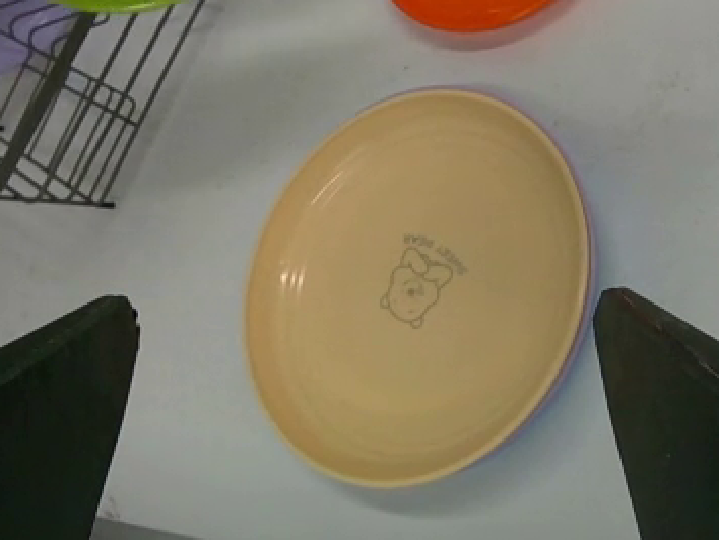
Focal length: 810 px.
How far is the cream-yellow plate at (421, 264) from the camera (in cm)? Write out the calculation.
Physical span ≈ 19.7 cm
Opposite edges: (279, 428), (558, 149)
Span in pixels = sqrt((558 - 279)^2 + (428 - 149)^2) = 395 px
Distance = focal length * physical span / span in pixels = 810 * 19.7 / 395 = 40.4 cm
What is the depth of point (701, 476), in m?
0.098
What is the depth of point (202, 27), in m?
0.580
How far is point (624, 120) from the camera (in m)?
0.404
